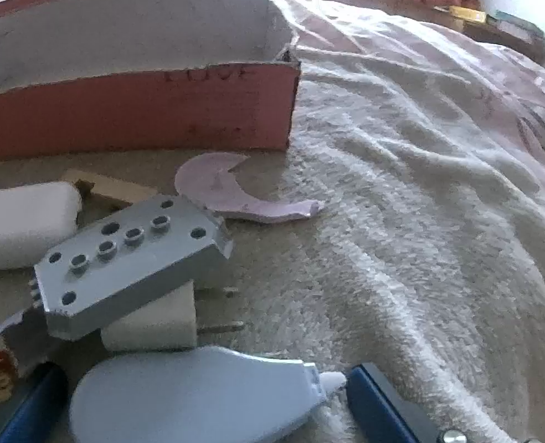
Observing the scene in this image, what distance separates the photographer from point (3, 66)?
0.25 metres

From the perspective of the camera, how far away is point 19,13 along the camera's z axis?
21.4cm

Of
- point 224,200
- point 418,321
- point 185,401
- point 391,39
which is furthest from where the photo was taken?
point 391,39

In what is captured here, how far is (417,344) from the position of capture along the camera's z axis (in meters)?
0.11

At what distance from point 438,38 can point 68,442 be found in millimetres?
707

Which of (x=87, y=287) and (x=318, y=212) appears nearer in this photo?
(x=87, y=287)

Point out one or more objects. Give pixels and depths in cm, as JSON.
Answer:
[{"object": "blue-grey teardrop-shaped tape dispenser", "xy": [191, 416], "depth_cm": 8.0}, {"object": "pink crescent", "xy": [230, 189], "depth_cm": 15.7}, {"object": "wooden block", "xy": [113, 189], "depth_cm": 13.9}, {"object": "white plug", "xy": [158, 321], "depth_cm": 8.8}, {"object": "towel", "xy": [412, 278], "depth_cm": 14.0}, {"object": "grey studded block", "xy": [130, 266], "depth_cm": 9.4}]

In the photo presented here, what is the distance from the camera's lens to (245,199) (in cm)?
15.4

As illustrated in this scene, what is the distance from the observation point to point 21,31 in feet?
0.75

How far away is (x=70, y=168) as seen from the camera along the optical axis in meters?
0.16

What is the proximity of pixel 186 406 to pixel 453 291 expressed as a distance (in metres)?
0.12

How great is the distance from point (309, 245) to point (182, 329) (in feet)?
0.23

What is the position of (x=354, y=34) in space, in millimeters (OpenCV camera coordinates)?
(119, -247, 393)

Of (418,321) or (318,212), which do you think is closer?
(418,321)

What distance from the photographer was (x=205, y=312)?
0.379 feet

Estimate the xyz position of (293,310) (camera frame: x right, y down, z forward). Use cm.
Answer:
(0.8, 3.2, 12.2)

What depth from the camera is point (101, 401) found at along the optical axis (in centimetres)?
7.8

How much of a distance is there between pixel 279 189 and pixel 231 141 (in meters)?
0.04
